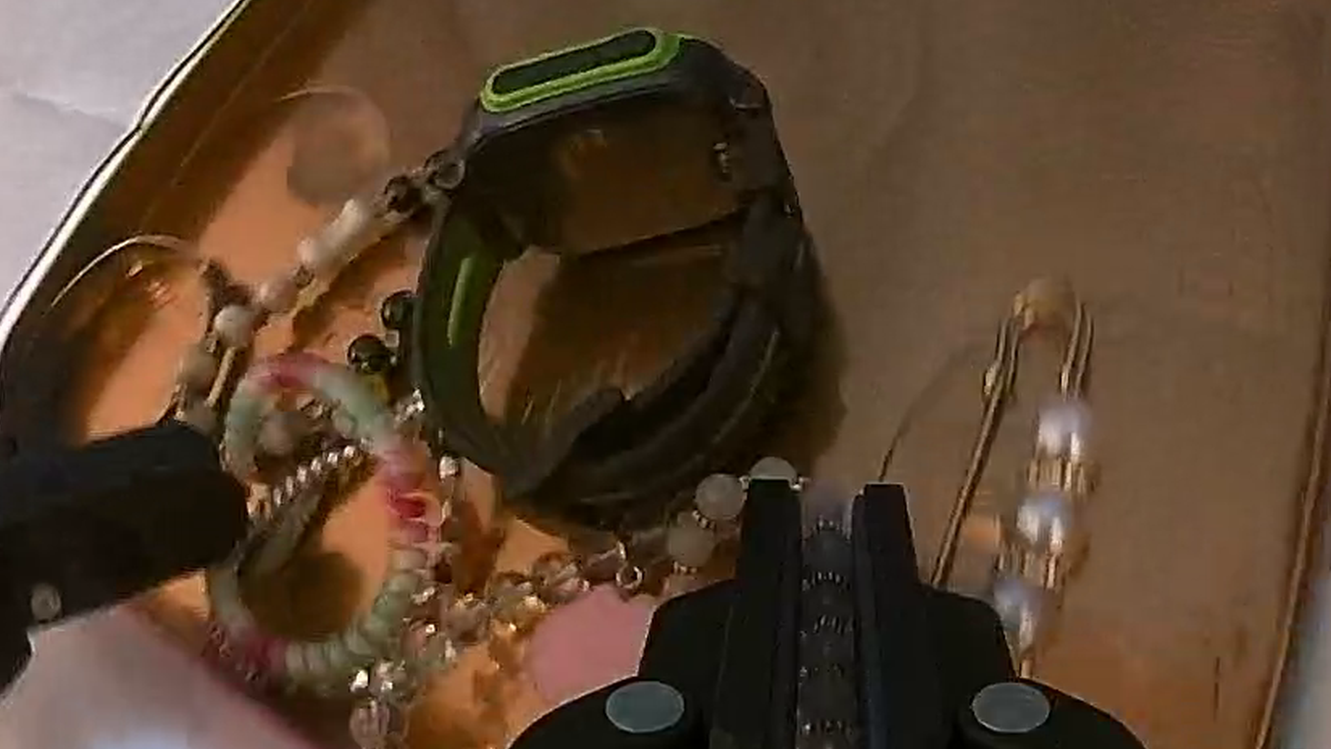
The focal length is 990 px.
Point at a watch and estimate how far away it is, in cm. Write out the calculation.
Pixel: (630, 139)
Endpoints: (539, 57), (668, 508)
Span in the image = √((668 - 539)² + (508 - 57)²) = 469 px
Physical span ≈ 6.8 cm
Depth = focal length · physical span / span in the image = 990 · 6.8 / 469 = 14.4 cm
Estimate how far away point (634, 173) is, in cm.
14.8
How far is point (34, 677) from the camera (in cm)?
13.6
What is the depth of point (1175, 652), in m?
0.112
